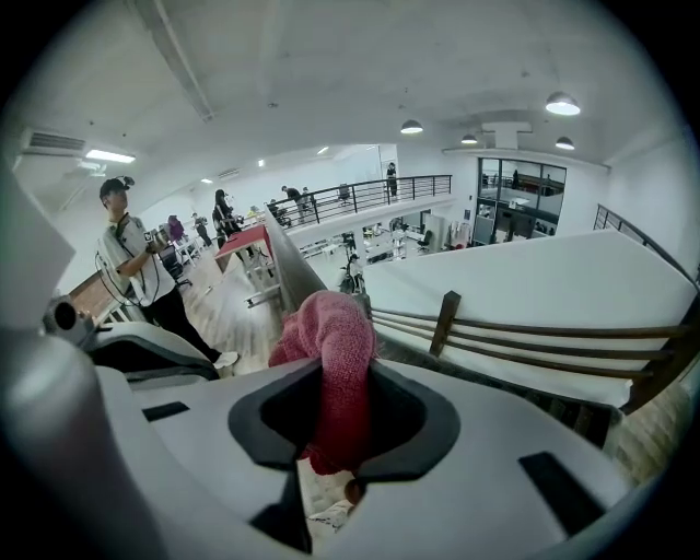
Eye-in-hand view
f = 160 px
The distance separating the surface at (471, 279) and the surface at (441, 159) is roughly 7.0 m.
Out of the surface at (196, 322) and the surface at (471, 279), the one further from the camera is the surface at (196, 322).
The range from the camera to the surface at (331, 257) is 8.6 m.
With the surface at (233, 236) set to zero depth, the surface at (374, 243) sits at 4.1 m.
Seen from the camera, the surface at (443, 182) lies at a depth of 6.2 m.
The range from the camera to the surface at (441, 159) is 5.6 m.
